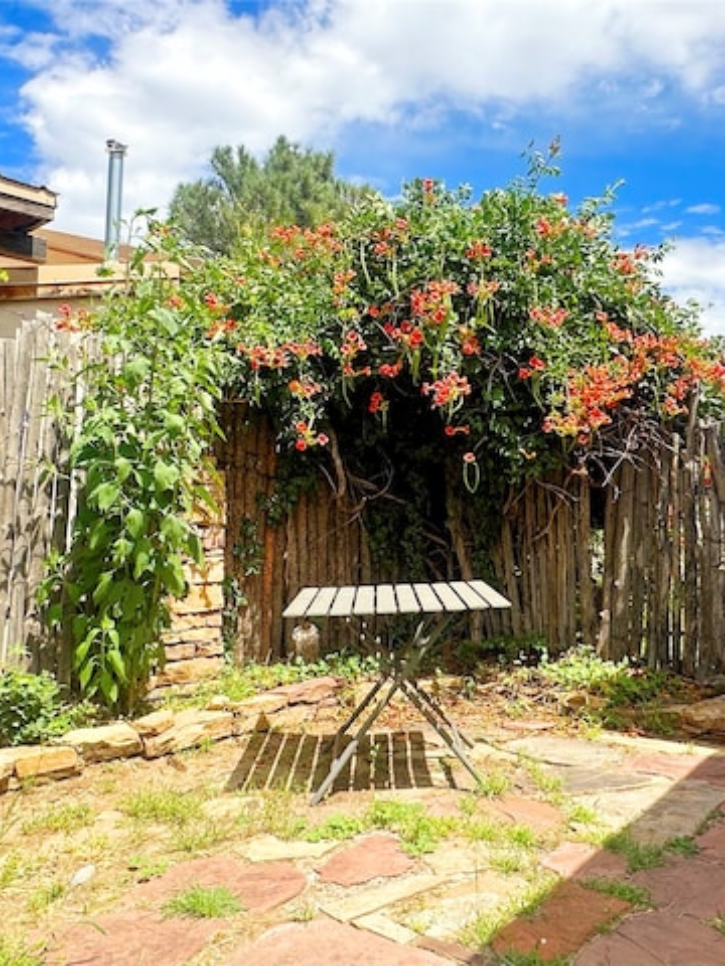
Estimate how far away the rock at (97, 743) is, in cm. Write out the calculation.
Edges: (62, 743), (138, 732)
Real size ≈ 34.4 cm
Size in the image = √((138 - 62)² + (743 - 732)²) = 77 px
Focal length ≈ 720 px
Distance = focal length × real size / size in the image = 720 × 34.4 / 77 = 321.7 cm
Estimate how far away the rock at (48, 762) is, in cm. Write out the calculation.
Edges: (13, 766), (81, 761)
Real size ≈ 28.5 cm
Size in the image = √((81 - 13)² + (766 - 761)²) = 68 px
Distance = focal length × real size / size in the image = 720 × 28.5 / 68 = 301.8 cm
